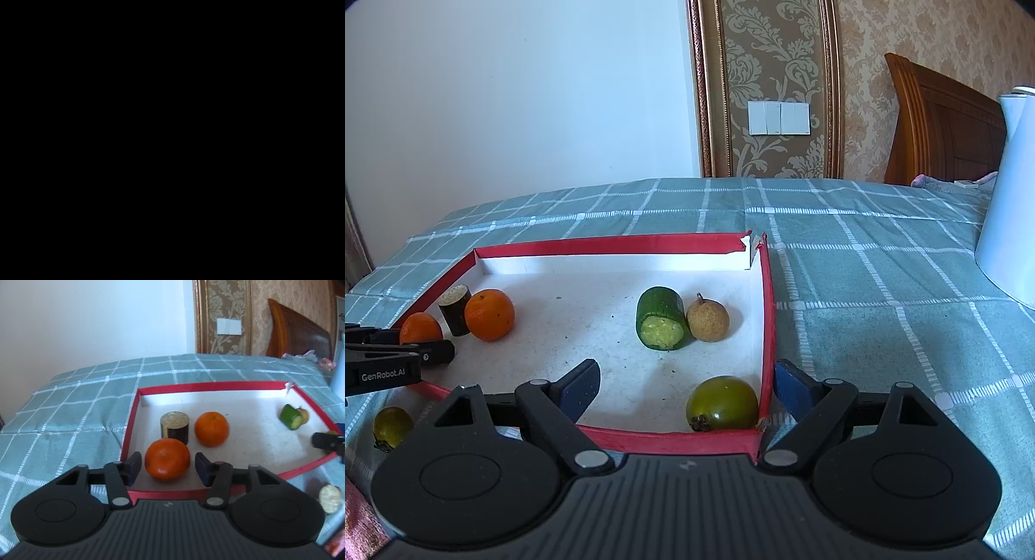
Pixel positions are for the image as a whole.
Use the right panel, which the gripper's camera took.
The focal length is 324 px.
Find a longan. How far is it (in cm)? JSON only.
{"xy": [708, 317], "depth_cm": 20.5}
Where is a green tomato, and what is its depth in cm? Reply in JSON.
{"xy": [723, 403], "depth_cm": 13.9}
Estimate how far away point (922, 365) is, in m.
0.17
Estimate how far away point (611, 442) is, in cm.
13.5
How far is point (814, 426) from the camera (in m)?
0.07
